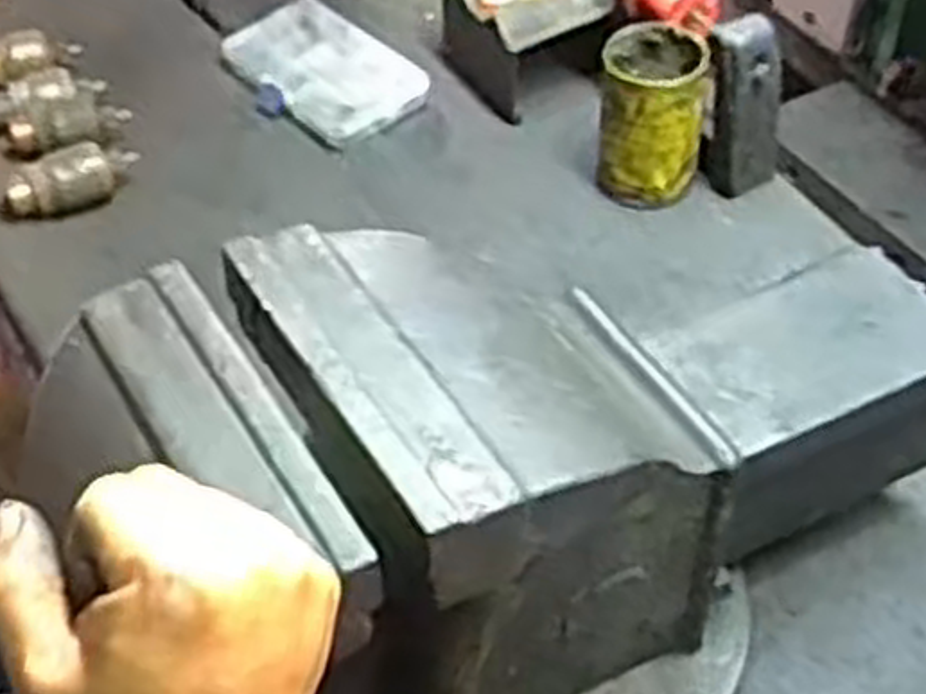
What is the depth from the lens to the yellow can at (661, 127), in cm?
103.5
